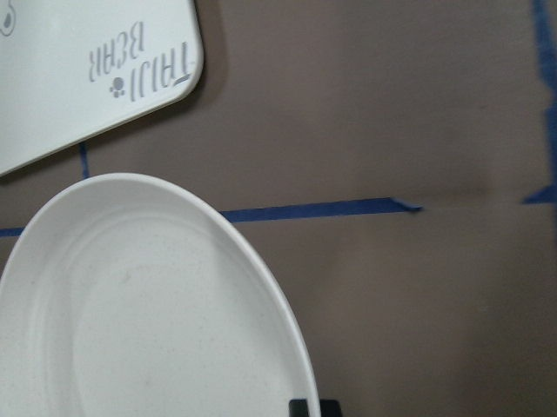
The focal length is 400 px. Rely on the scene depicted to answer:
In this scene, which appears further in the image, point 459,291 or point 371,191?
point 371,191

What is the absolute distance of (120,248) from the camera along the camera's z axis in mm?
211

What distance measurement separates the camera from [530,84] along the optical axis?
0.717 ft

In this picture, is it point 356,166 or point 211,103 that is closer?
point 356,166

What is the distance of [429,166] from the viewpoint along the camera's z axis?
24.6 centimetres

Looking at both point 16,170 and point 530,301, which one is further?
point 16,170

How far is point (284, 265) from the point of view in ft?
0.98

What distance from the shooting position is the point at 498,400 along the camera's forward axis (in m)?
0.23

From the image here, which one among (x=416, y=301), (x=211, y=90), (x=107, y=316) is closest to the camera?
(x=107, y=316)

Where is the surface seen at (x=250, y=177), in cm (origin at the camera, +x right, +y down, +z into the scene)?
(-2.3, -2.3, 31.1)

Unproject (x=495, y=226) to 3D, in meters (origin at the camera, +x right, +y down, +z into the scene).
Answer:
(0.124, 0.011, 0.230)

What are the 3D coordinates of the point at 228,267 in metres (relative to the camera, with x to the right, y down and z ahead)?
(-0.023, 0.027, 0.184)

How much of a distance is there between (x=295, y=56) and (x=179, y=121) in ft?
0.38

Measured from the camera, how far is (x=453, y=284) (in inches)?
9.57

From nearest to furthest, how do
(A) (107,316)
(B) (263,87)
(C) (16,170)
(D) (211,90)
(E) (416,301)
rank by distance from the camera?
1. (A) (107,316)
2. (E) (416,301)
3. (B) (263,87)
4. (D) (211,90)
5. (C) (16,170)

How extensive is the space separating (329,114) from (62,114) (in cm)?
29.7

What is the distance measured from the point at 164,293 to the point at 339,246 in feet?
0.41

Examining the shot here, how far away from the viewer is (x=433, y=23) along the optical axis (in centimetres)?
24.1

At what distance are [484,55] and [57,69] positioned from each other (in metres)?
0.40

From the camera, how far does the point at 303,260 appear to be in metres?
0.29

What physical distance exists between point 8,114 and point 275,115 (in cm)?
35.7

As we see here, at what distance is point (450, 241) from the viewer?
0.24 metres

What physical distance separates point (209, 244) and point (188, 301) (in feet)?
0.11
